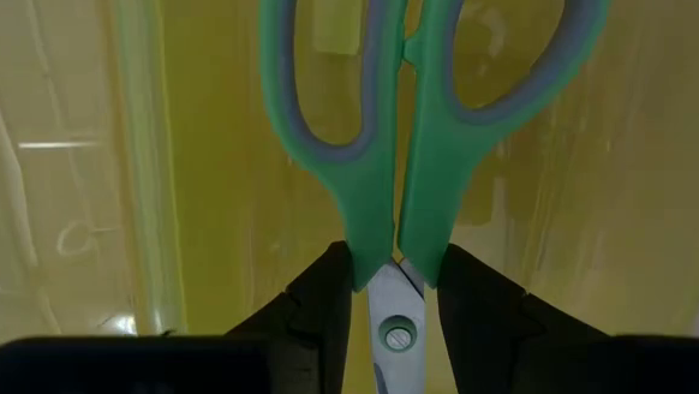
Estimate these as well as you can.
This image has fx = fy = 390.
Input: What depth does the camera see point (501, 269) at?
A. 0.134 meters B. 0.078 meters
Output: A. 0.134 meters
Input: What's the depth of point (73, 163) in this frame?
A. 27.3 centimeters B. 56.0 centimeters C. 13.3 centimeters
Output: C. 13.3 centimeters
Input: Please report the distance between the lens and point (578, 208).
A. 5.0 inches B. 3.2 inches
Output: A. 5.0 inches
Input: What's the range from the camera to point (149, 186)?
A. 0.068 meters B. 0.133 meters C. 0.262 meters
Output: B. 0.133 meters
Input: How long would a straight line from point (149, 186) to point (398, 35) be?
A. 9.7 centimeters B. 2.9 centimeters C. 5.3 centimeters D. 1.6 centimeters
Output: A. 9.7 centimeters
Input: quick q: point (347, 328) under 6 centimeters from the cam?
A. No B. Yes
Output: A. No
